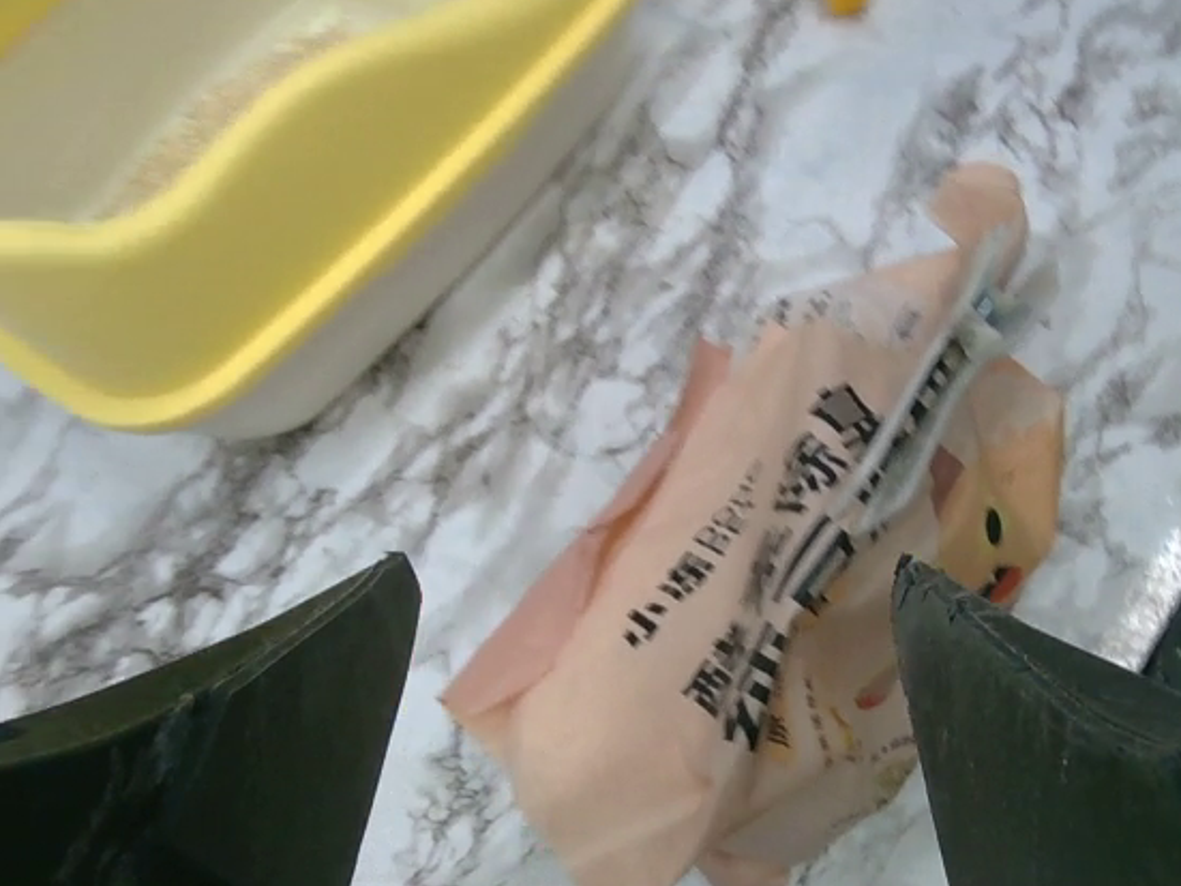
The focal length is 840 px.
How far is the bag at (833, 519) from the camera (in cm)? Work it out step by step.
Physical size ≈ 16.9 cm
Edges: (573, 875), (981, 318)
Apparent size = √((981 - 573)² + (875 - 318)²) = 690 px
Distance = focal length · physical size / apparent size = 840 · 16.9 / 690 = 20.6 cm
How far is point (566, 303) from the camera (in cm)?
43.4
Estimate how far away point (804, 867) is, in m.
0.33
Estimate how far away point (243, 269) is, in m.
0.33
